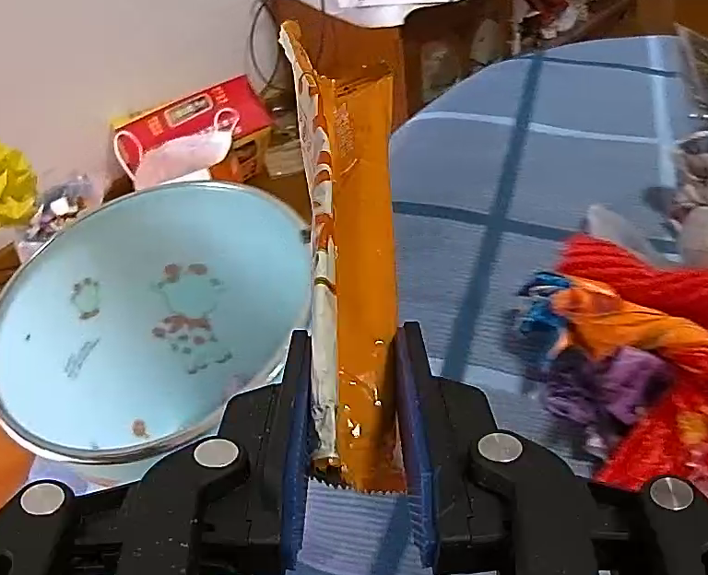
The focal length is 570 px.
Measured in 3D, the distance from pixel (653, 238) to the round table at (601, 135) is 11 centimeters.
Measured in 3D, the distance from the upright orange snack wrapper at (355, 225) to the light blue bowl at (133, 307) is 35 centimeters.
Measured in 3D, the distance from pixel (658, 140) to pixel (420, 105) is 100 centimeters.
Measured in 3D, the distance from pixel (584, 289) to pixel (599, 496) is 16 centimeters.
